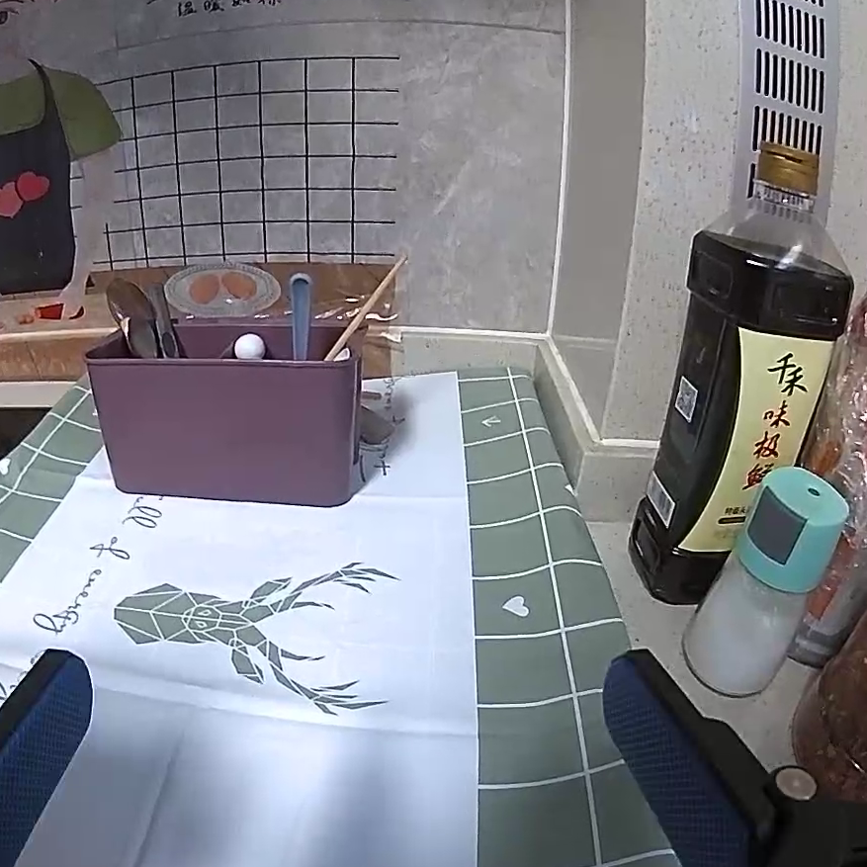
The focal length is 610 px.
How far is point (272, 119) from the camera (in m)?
0.47
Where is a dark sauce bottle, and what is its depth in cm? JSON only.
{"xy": [770, 285], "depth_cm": 22.5}
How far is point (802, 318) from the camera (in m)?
0.23
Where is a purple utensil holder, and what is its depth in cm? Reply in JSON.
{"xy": [215, 427], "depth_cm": 39.7}
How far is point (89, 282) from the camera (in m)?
0.57
